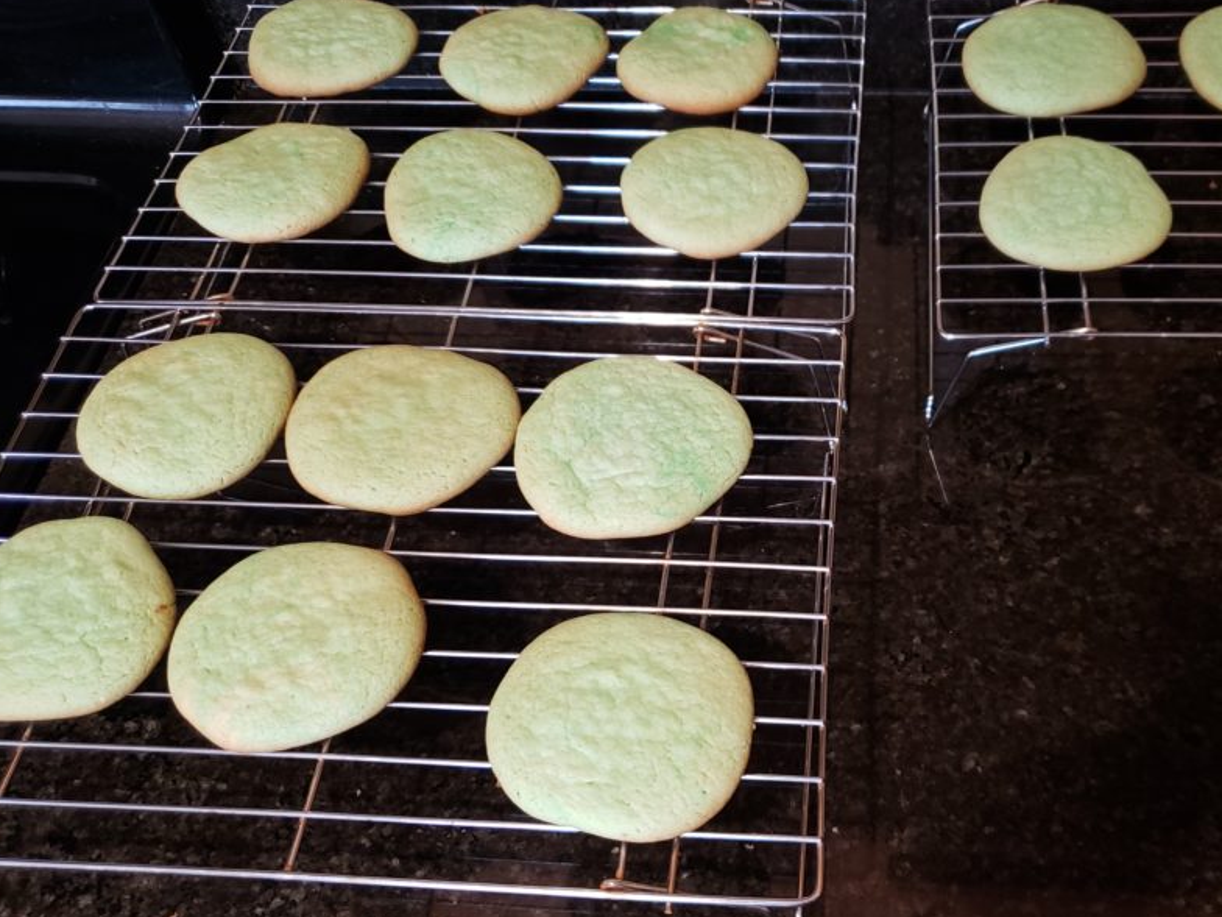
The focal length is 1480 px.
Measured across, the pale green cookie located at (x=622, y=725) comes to 9.7 centimeters.
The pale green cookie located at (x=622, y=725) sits 53.3 centimeters from the camera.
